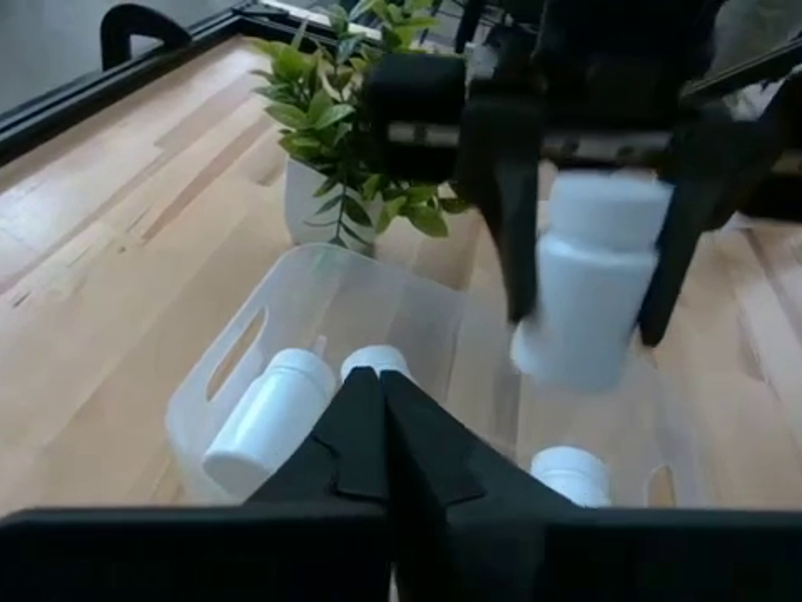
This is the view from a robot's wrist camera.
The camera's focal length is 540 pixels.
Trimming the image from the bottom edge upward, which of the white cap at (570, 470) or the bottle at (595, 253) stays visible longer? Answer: the bottle
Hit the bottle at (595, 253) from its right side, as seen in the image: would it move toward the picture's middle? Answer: yes
